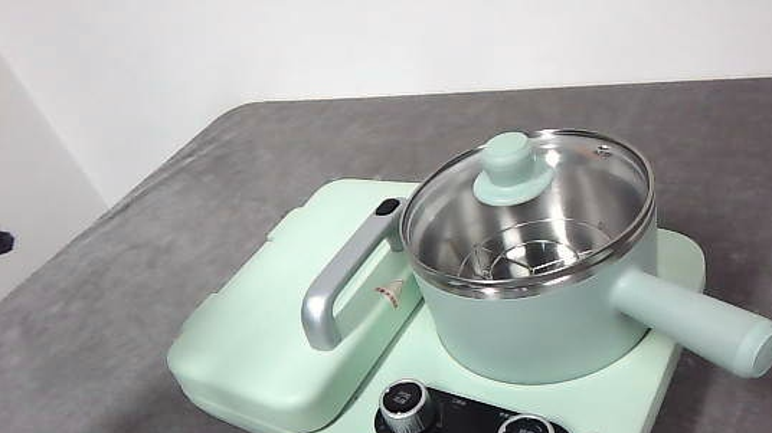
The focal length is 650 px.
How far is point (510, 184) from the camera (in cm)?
39.0
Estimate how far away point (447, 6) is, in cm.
80.1
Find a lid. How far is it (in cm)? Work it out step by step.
Location: (526, 210)
Edges: (401, 223), (653, 203)
Size in pixels = √((653 - 401)² + (223 - 203)²) = 253 px
True size ≈ 15.4 cm
Depth = focal length × true size / size in pixels = 650 × 15.4 / 253 = 39.6 cm
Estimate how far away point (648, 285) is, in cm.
36.1
